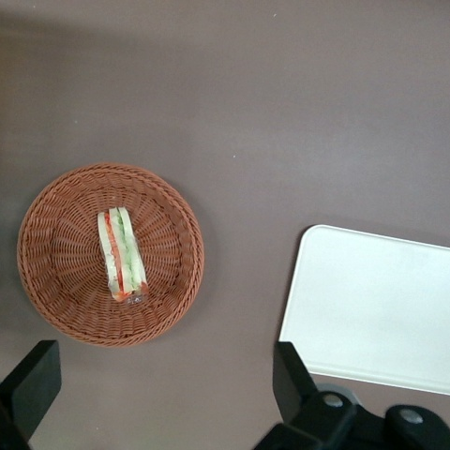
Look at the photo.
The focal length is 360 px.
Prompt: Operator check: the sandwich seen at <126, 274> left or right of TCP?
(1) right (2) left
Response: (2) left

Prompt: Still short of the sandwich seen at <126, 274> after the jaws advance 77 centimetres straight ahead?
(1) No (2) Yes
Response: (1) No

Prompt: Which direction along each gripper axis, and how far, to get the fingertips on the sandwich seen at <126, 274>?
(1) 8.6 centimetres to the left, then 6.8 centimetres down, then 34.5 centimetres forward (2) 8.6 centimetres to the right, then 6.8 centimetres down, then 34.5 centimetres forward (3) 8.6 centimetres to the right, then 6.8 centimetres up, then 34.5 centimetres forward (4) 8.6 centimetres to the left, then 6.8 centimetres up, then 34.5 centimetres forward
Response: (1) 8.6 centimetres to the left, then 6.8 centimetres down, then 34.5 centimetres forward

